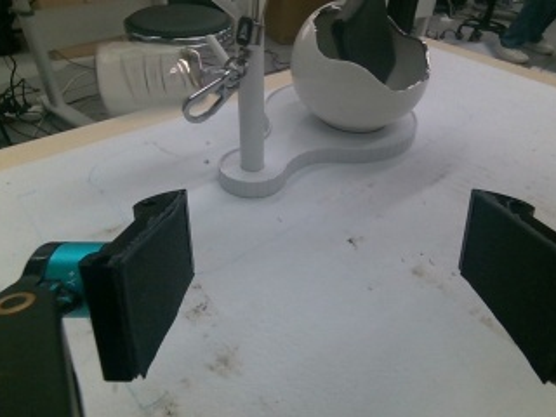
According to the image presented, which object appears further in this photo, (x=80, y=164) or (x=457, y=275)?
(x=80, y=164)

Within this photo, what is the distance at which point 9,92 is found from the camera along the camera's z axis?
1690 millimetres

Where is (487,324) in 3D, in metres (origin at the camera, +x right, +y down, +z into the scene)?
(0.131, 0.072, 0.230)

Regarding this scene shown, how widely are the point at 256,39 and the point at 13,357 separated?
247 millimetres

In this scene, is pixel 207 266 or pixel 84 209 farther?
pixel 84 209

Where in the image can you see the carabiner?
(209, 92)

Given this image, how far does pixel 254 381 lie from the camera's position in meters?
0.20

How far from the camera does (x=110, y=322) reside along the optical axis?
70 mm

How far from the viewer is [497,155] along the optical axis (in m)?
0.39

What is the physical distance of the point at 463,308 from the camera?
0.24 m

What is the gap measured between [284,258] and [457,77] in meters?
0.46

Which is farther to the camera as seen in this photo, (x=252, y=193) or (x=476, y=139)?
(x=476, y=139)

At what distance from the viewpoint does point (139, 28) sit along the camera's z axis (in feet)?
3.50

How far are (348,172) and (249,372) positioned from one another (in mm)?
209

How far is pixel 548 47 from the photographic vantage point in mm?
2728

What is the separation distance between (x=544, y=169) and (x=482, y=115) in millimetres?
117

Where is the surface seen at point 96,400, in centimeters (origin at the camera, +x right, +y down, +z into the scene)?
(-9.0, 9.6, 19.0)

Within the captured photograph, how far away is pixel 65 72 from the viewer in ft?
6.84

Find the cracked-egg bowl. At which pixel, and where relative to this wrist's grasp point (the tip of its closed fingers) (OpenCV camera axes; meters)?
(360, 79), offset (0.055, -0.117, 0.202)
